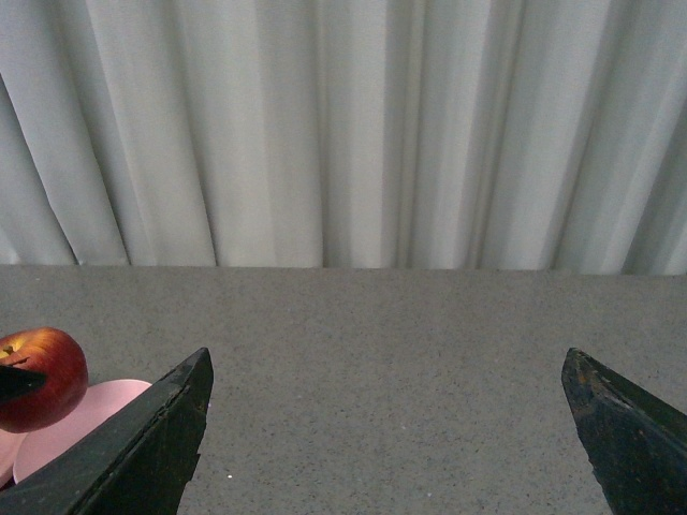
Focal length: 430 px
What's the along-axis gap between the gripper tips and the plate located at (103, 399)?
8.5 in
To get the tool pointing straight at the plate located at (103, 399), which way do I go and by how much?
left 9.7 in, down 10.1 in
